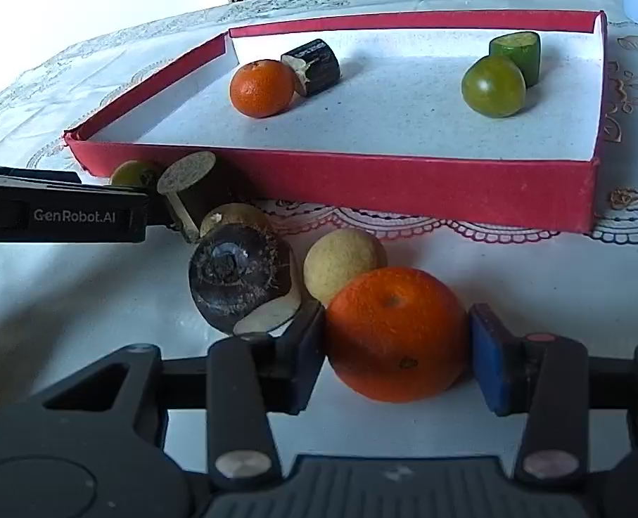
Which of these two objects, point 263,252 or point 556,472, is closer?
point 556,472

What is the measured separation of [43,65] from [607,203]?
907 mm

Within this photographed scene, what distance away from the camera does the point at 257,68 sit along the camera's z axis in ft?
1.07

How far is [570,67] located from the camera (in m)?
0.29

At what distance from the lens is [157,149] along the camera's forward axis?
26.9cm

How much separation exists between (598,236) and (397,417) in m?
0.11

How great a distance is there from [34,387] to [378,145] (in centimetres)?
20.9

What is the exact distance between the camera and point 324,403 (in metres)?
0.16

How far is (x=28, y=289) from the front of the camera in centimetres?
25.7

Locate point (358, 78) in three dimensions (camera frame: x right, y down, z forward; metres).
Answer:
(0.026, -0.127, 0.353)

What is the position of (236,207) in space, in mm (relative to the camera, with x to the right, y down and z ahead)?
(-36, -22, 227)

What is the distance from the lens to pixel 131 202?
0.21 metres

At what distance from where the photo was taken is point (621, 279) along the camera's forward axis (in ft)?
0.54

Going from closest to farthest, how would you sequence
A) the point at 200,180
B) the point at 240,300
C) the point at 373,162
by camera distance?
the point at 240,300 < the point at 373,162 < the point at 200,180

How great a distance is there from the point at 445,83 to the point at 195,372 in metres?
0.27

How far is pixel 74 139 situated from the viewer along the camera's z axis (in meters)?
0.33

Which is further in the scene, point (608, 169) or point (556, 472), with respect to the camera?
point (608, 169)

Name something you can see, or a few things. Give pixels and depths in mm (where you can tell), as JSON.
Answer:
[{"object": "dark round fruit", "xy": [238, 276], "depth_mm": 189}, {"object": "orange mandarin", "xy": [262, 88], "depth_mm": 326}, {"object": "red-walled tray", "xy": [343, 172], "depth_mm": 221}, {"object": "yellow ball fruit", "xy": [343, 266]}, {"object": "green fruit", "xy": [494, 86], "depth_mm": 249}, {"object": "large orange", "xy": [397, 334], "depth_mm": 123}]
